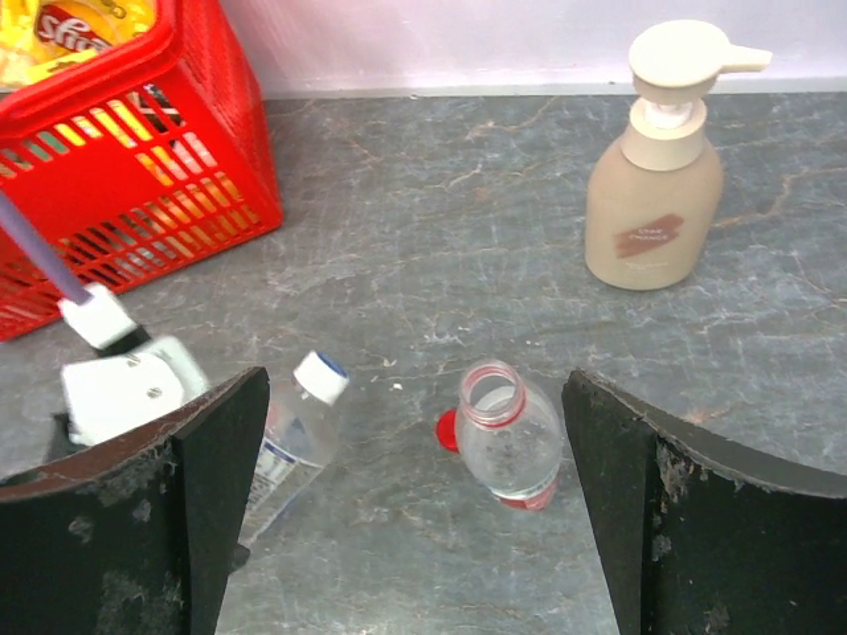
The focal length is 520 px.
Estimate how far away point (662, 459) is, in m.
0.090
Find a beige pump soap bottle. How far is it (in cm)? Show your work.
Location: (657, 181)
Edges: (616, 138), (721, 176)
Size in pixels = sqrt((721 - 616)^2 + (176 - 138)^2) = 112 px
Actual size ≈ 7.1 cm
Distance = focal length * actual size / size in pixels = 520 * 7.1 / 112 = 33.0 cm
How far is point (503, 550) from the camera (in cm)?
36.8
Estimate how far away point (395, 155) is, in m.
0.573
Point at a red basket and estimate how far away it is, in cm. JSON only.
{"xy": [136, 162], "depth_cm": 43.0}
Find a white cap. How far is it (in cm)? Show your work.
Location: (324, 380)
Edges: (302, 361), (340, 392)
Size in pixels = sqrt((340 - 302)^2 + (392 - 361)^2) = 49 px
Actual size ≈ 3.0 cm
Distance = focal length * actual size / size in pixels = 520 * 3.0 / 49 = 31.8 cm
